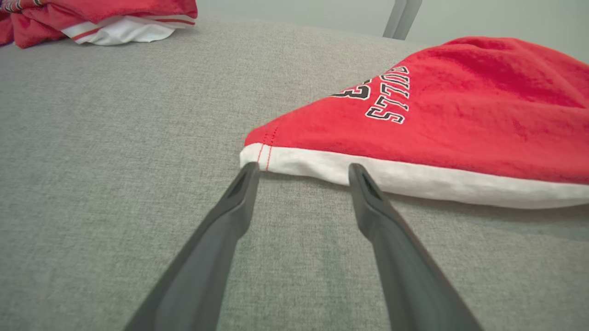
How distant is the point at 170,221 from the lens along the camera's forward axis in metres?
0.12

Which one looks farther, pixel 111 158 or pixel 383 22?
pixel 383 22

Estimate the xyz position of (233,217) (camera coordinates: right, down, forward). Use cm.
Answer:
(-2.1, 2.0, 7.8)

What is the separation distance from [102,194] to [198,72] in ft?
0.43

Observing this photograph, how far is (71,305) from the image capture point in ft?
0.31

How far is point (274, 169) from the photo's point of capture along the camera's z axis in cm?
13.8

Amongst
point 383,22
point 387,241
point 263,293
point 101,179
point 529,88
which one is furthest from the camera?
point 383,22

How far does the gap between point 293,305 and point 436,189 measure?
4.08 inches

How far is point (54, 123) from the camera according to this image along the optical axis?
0.15 metres

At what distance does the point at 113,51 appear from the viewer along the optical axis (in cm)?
21.9

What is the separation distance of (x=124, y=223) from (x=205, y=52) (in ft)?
0.62

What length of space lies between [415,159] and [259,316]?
0.392 ft

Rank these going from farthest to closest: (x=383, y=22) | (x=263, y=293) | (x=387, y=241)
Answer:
(x=383, y=22) → (x=263, y=293) → (x=387, y=241)

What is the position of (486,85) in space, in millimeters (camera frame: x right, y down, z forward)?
(155, -60, 176)

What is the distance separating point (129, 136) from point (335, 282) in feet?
0.52

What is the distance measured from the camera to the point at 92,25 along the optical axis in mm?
214

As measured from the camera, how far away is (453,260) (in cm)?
12.6

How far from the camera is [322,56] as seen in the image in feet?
0.85

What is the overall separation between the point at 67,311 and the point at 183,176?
0.262 feet

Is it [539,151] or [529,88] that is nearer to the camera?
[539,151]

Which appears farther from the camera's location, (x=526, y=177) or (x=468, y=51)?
(x=468, y=51)

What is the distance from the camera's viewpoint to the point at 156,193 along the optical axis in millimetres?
129

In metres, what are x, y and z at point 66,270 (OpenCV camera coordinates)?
(-0.108, 0.053, 0.101)
